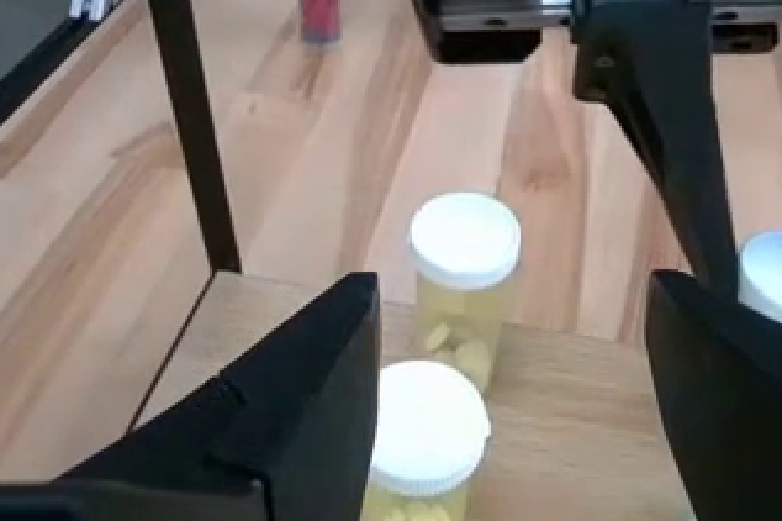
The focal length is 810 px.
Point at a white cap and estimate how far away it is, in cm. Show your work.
Pixel: (430, 430)
Opposite edges: (426, 495), (439, 364)
Apparent span = √((439 − 426)² + (495 − 364)²) = 132 px
Real span ≈ 2.6 cm
Distance = focal length × real span ÷ apparent span = 810 × 2.6 ÷ 132 = 16.0 cm
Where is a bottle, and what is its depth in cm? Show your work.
Pixel: (465, 240)
Opposite edges: (418, 292), (506, 292)
Apparent span = 506 − 418 = 88 px
Real span ≈ 2.1 cm
Distance = focal length × real span ÷ apparent span = 810 × 2.1 ÷ 88 = 19.3 cm
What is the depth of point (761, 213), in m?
0.356
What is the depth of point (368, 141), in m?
0.378
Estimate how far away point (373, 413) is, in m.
0.097
